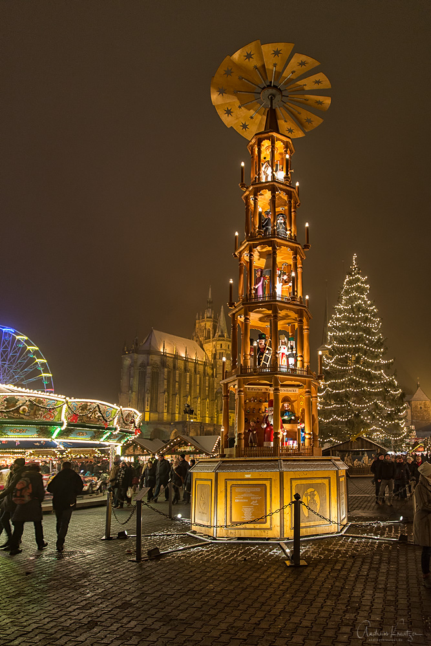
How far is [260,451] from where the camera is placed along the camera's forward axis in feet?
38.2

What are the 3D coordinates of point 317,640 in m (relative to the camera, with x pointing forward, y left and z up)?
(4.82, -1.01, -3.13)

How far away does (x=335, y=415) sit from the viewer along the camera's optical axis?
3047 centimetres

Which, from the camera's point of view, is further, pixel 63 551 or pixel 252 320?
pixel 252 320

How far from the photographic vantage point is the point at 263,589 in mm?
6680

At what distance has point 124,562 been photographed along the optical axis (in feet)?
27.6

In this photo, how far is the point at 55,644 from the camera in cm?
477

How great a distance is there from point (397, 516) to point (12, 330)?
16084 millimetres

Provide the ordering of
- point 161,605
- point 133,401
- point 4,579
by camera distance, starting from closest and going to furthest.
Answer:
point 161,605
point 4,579
point 133,401

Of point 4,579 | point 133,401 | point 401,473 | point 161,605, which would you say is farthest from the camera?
point 133,401

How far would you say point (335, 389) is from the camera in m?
30.6

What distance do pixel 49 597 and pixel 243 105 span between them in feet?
43.8

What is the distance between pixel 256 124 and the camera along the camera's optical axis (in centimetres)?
1495

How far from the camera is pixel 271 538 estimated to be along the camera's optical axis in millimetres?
10461

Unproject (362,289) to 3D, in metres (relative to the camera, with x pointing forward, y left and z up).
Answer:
(31.45, -9.47, 2.14)

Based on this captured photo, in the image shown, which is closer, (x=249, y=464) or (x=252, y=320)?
(x=249, y=464)

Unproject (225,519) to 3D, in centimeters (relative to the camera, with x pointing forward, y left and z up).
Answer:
(1074, -21, -432)

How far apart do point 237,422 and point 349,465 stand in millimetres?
18524

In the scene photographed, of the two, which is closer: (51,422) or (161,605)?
(161,605)

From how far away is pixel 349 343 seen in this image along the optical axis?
102ft

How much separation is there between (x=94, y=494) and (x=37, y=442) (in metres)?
4.49

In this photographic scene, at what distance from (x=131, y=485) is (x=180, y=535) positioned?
8.03 m

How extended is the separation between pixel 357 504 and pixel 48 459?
14964mm
